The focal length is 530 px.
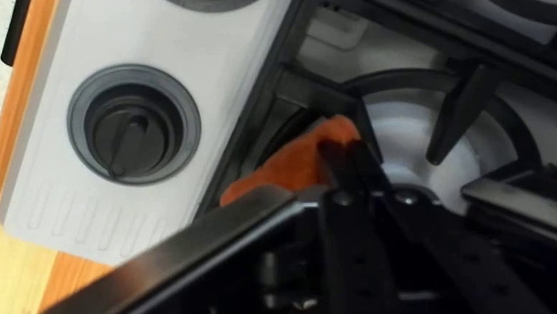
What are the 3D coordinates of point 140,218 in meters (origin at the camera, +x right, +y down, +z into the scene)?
(-0.054, 0.024, 0.207)

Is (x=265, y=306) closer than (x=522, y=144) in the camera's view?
Yes

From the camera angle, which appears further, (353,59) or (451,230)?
(353,59)

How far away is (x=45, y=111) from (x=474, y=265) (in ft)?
0.499

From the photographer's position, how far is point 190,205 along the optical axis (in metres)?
0.206

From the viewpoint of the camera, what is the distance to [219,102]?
0.618ft

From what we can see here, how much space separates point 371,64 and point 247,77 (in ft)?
0.142

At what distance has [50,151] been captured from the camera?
0.193 metres

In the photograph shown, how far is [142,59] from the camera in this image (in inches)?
7.07

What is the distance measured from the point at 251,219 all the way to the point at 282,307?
2.4cm

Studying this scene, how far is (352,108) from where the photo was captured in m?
0.179

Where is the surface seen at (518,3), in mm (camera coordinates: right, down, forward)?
(77, -50, 170)

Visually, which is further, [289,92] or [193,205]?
[193,205]

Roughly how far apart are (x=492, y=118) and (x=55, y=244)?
17.5cm

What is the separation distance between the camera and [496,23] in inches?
6.93

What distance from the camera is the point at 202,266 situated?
102 millimetres

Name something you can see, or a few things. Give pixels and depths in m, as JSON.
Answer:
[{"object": "burner grate", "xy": [462, 112], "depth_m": 0.181}, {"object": "red-orange toy", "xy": [299, 167], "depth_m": 0.166}]

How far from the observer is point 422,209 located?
0.125 m
